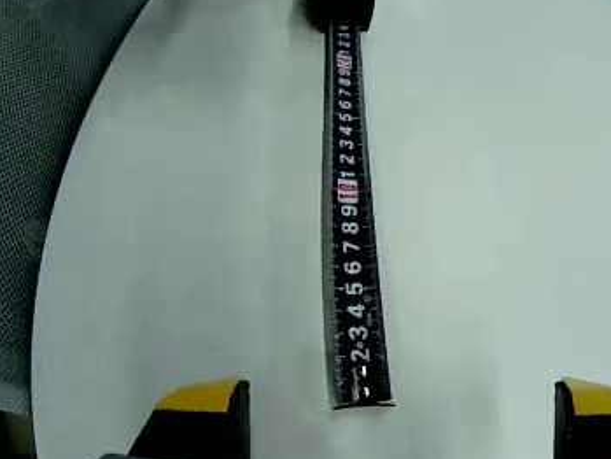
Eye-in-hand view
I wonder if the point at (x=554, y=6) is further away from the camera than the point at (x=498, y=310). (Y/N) Y
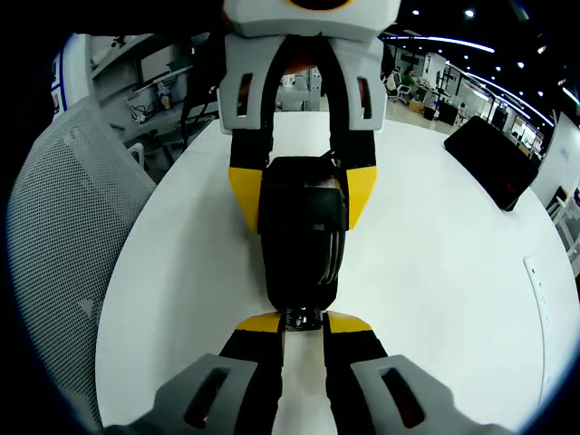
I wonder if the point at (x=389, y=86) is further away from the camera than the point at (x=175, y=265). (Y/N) Y
